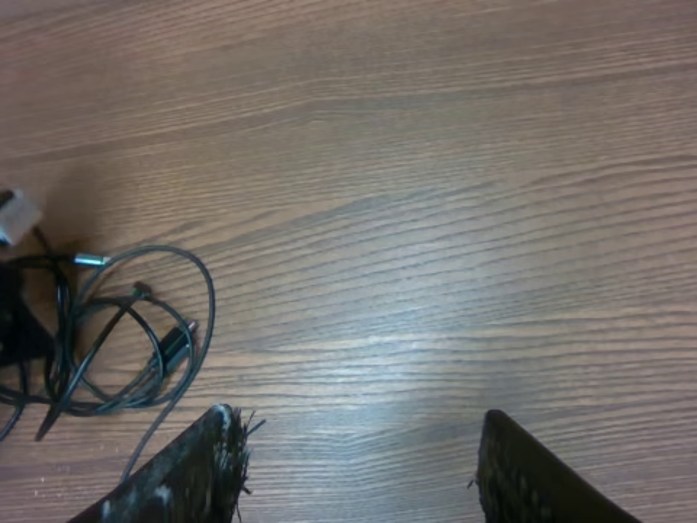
Pixel <109, 54> has a depth from the camera of 482 millimeters.
The depth of pixel <173, 278> is 418 millimeters.
Relative to the camera, pixel <70, 90> sits at a depth of 478 millimeters.
Pixel <128, 247> sits 430 millimeters from the camera.
The distance between the lens and pixel <424, 67> is 433 millimeters.
Pixel <535, 183> sits 395 millimeters from the camera.
The estimated depth of pixel <571, 394> from the camera is 354 millimeters.
